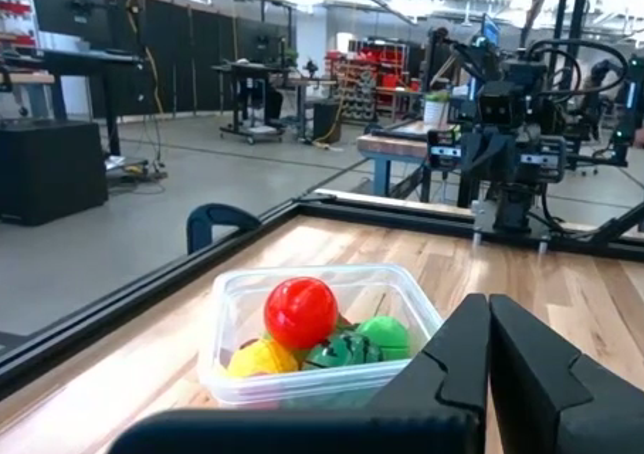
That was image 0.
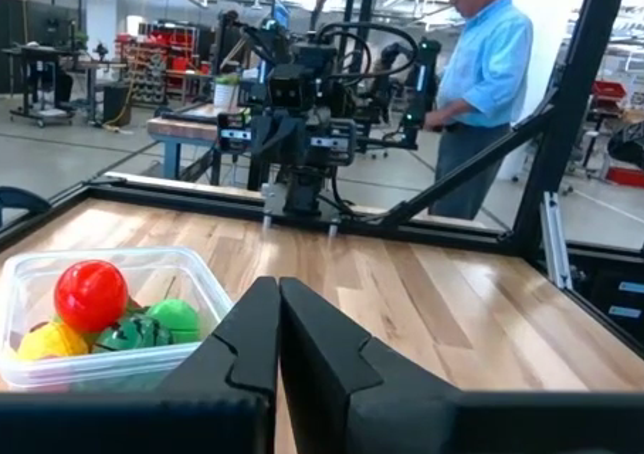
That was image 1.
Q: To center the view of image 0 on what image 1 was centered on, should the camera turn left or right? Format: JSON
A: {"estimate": "right"}
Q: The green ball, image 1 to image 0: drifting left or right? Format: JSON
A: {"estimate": "right"}
